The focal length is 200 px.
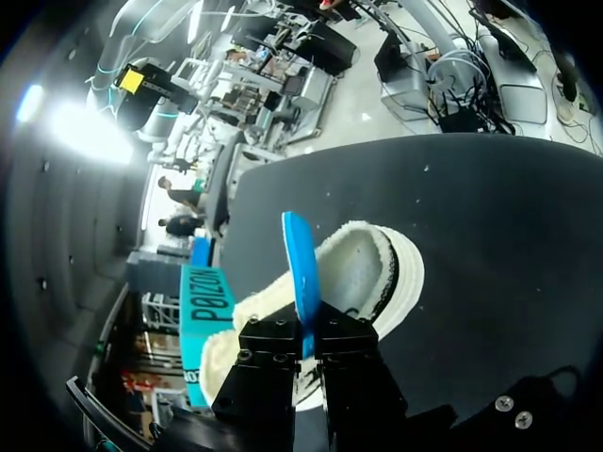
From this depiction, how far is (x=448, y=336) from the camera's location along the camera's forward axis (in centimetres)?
10.1

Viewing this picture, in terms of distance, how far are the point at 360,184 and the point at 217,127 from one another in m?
4.468

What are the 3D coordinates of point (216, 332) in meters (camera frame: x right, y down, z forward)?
(-0.187, 0.206, 0.339)

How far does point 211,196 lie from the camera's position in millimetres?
1717

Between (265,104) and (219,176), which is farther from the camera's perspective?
(265,104)

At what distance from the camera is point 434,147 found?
133 millimetres

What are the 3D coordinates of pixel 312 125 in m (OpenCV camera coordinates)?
(0.044, -0.993, 1.665)

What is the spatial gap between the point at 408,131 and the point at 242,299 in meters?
1.027

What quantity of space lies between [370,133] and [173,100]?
48.02 inches

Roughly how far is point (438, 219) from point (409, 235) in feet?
0.094

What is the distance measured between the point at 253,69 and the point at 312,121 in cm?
95.6

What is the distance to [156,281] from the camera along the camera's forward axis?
1.407 meters

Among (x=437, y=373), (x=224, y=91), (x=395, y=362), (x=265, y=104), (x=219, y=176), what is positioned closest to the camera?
(x=437, y=373)

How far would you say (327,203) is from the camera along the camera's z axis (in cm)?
24.3

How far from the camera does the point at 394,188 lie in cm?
16.6

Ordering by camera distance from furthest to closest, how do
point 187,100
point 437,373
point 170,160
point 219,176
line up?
point 219,176
point 170,160
point 187,100
point 437,373

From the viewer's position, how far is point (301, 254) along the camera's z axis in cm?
10.0

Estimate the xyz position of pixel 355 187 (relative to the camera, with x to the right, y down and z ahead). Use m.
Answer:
(0.052, -0.048, 0.207)

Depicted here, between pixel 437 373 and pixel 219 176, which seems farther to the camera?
pixel 219 176

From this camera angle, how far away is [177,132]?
157.4 cm

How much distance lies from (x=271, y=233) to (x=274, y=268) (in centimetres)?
7.0

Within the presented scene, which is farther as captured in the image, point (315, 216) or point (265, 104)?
point (265, 104)

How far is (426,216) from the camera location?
136 millimetres
